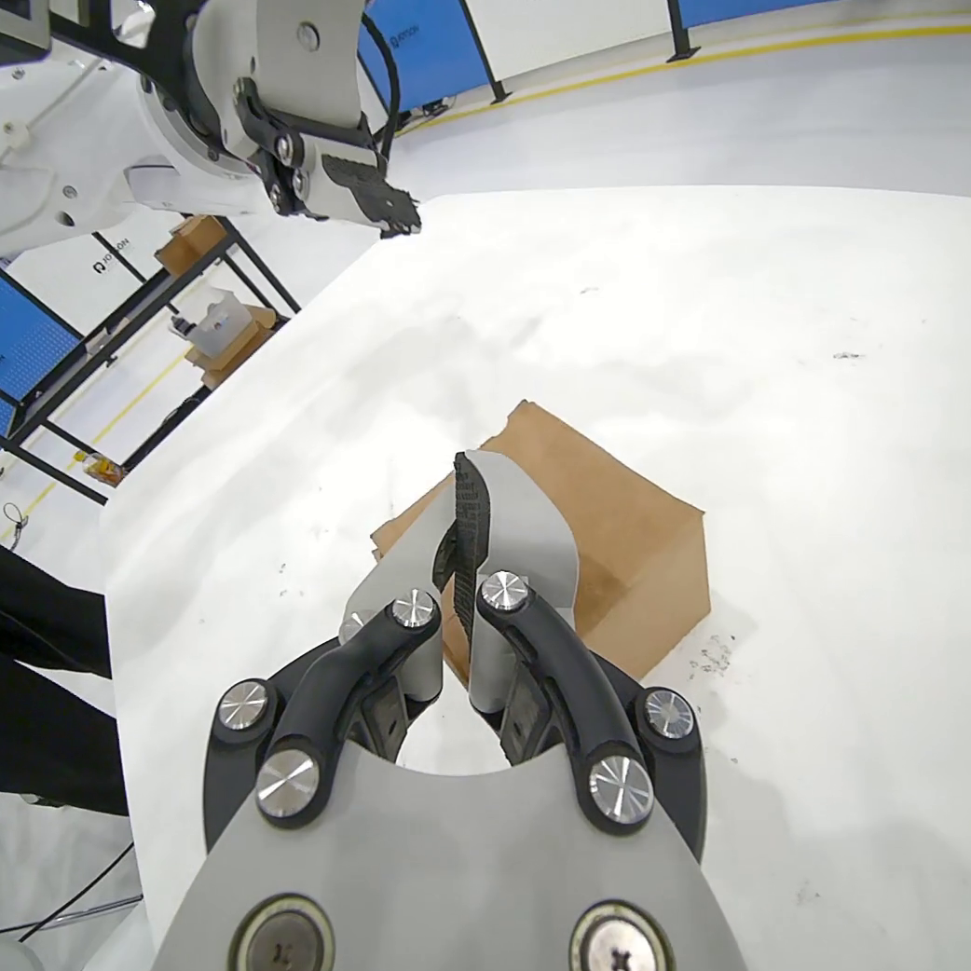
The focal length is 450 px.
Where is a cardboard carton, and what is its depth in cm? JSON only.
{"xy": [642, 548], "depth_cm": 12.2}
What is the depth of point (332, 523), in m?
0.31
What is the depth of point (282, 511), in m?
0.35
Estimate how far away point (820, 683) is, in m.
0.15
